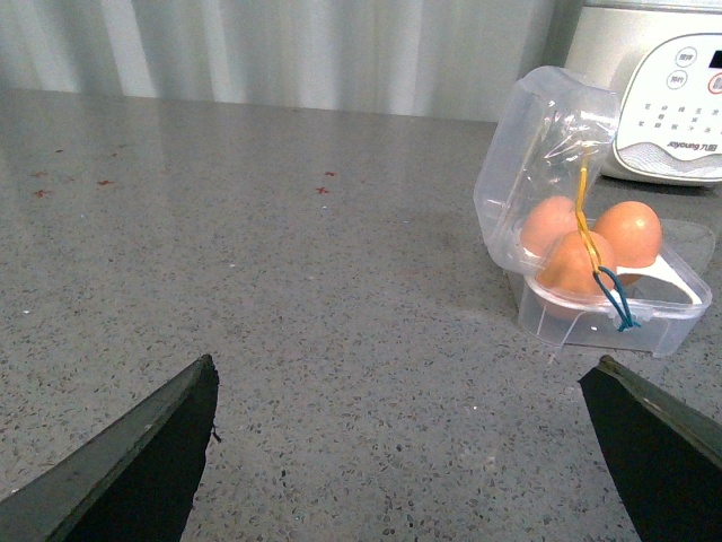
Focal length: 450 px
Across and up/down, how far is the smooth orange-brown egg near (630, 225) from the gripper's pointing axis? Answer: 15.7 centimetres right, then 4.0 centimetres down
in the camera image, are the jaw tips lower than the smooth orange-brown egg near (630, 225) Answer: yes
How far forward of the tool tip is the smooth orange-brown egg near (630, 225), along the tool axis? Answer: about 17.5 centimetres
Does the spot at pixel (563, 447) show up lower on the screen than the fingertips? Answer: yes
